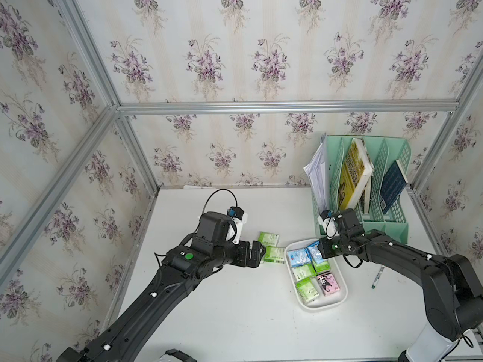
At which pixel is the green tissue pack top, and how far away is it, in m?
(266, 239), 1.025 m
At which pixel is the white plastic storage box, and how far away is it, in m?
(318, 281), 0.920 m
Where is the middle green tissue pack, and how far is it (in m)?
(303, 271), 0.932 m
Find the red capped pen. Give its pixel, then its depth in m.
(375, 281), 0.936 m
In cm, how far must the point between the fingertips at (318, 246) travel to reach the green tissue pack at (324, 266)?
6.9
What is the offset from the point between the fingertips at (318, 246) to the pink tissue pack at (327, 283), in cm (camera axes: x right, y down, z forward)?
2.3, 11.5, -4.2
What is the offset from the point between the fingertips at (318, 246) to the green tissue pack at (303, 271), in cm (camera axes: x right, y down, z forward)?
-5.3, 8.2, -1.6
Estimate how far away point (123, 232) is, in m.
1.029
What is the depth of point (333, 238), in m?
0.844
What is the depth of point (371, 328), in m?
0.848
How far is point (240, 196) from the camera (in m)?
1.250
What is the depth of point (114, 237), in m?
0.976
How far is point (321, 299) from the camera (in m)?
0.897
